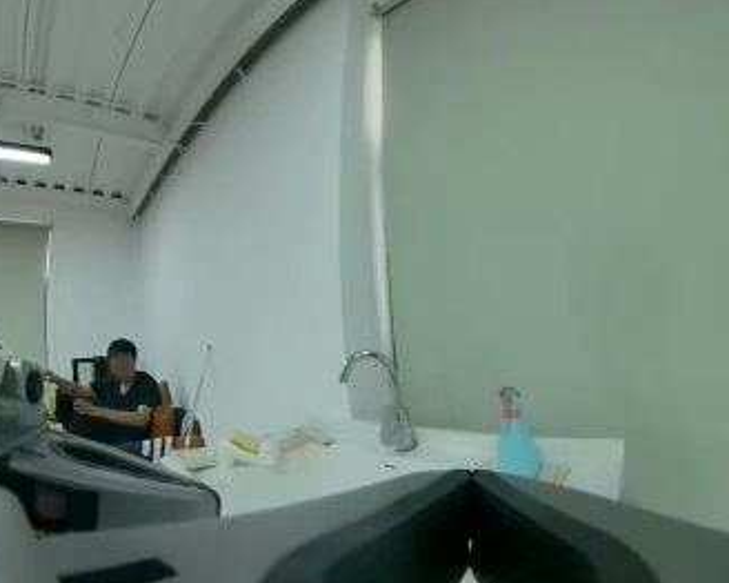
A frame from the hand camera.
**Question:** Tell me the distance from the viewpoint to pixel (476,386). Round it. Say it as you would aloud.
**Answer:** Ninety-two centimetres

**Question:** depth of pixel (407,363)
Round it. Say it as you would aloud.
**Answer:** One hundred twelve centimetres

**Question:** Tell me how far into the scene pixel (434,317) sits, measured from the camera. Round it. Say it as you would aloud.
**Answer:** One hundred four centimetres

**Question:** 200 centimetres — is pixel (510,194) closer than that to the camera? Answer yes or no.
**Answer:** Yes

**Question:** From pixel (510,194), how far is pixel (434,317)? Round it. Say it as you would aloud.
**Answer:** Forty-four centimetres

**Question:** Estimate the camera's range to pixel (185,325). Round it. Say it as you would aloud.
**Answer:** Two hundred twenty-six centimetres

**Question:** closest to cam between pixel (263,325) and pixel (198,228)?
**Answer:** Pixel (263,325)

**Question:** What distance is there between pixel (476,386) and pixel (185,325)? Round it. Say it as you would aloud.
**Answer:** Two hundred one centimetres

